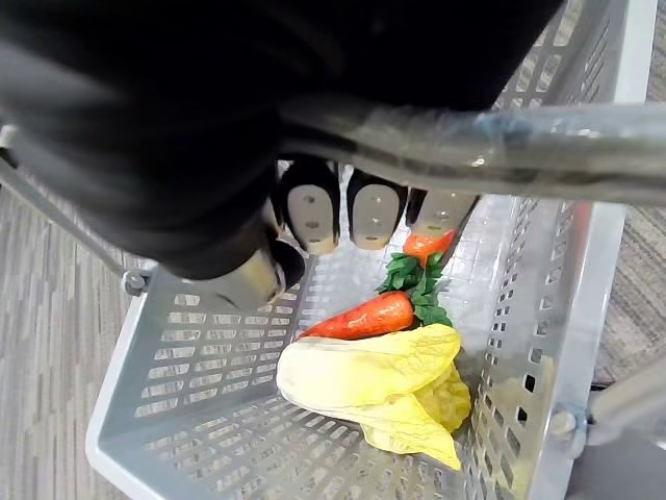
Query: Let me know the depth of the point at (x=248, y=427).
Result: 274 mm
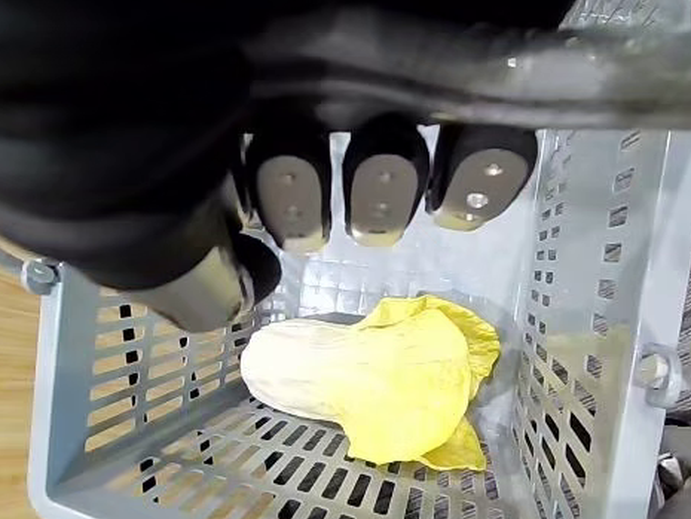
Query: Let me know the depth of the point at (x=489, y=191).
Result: 91 mm
